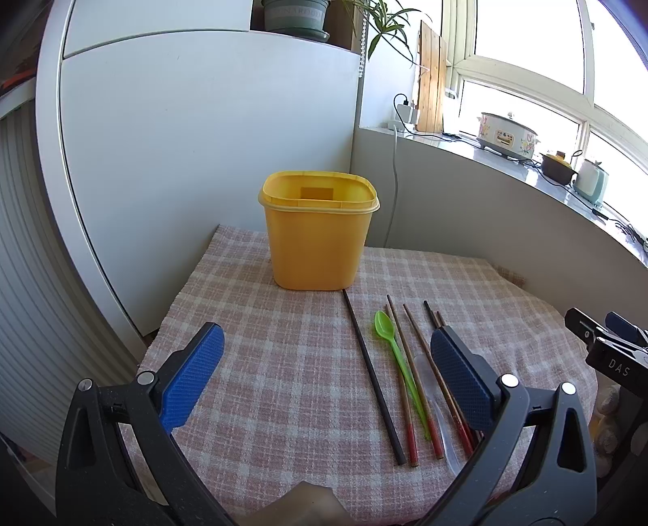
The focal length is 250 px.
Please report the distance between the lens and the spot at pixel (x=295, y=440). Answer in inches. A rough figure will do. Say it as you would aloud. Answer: Seven inches
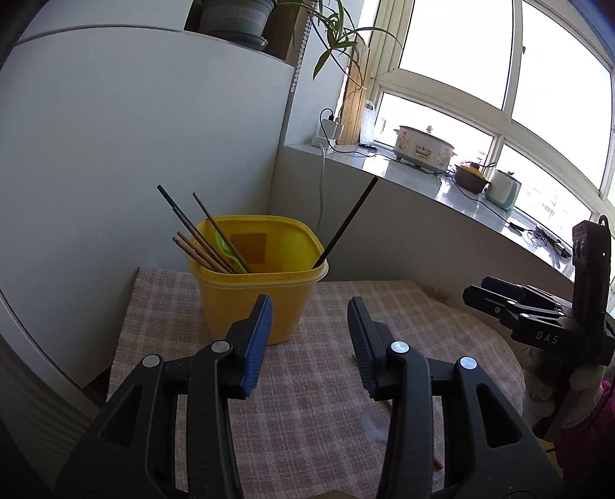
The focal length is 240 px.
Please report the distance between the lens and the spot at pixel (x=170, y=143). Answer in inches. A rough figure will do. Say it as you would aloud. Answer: Eleven inches
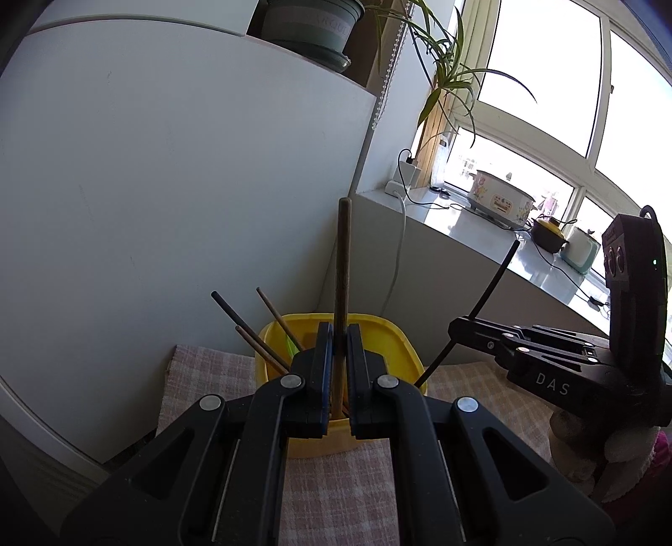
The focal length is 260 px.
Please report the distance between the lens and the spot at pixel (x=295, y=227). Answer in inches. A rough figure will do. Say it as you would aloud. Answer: Sixteen inches
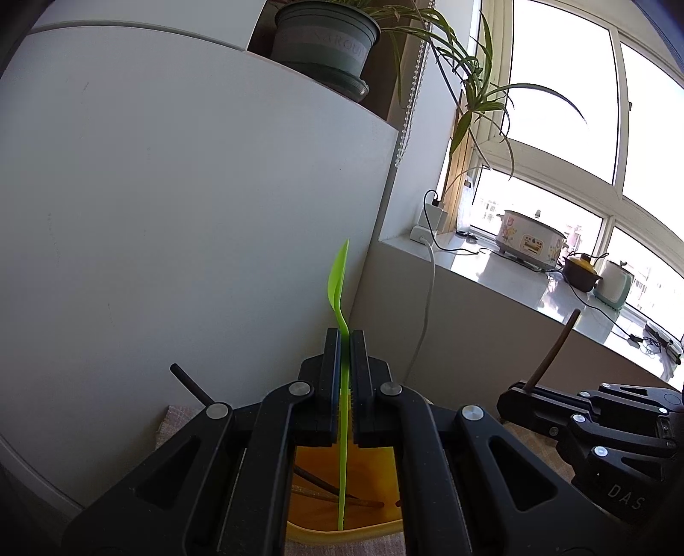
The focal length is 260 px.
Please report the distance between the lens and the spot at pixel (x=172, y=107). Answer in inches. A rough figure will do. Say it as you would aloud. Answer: Five inches
